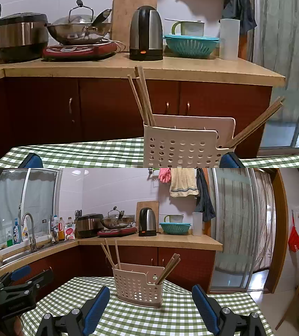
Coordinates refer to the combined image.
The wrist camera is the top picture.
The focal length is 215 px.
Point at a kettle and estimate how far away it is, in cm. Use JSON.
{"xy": [146, 33], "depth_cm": 84.1}
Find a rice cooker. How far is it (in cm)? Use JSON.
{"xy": [21, 39], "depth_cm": 89.7}
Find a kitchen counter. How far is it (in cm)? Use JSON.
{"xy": [179, 68], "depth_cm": 72.5}
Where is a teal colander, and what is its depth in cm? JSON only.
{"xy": [190, 44], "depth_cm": 96.1}
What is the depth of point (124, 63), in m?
0.808
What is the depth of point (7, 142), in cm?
83.6
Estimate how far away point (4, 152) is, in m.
0.813
